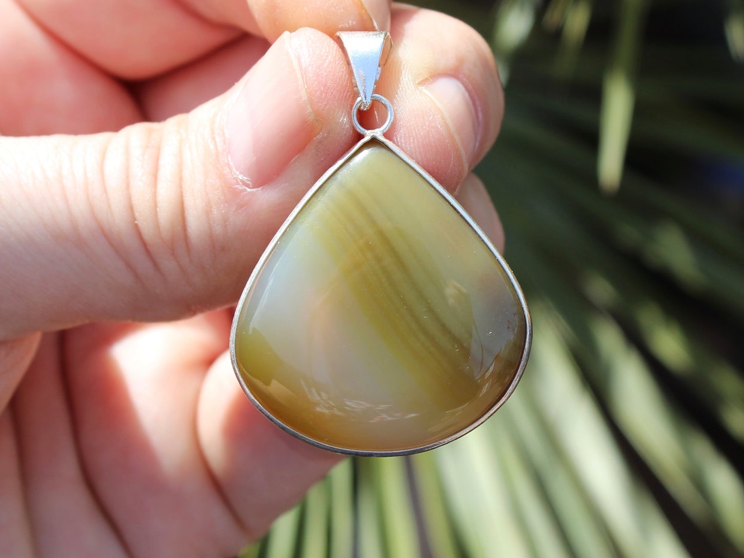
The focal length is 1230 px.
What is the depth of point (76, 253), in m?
0.130
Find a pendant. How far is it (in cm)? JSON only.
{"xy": [380, 304], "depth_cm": 13.5}
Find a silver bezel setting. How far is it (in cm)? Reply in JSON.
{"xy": [284, 229], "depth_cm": 13.3}
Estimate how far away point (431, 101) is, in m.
0.137
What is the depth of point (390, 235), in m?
0.134
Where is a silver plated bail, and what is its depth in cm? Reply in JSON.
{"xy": [366, 59], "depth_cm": 13.3}
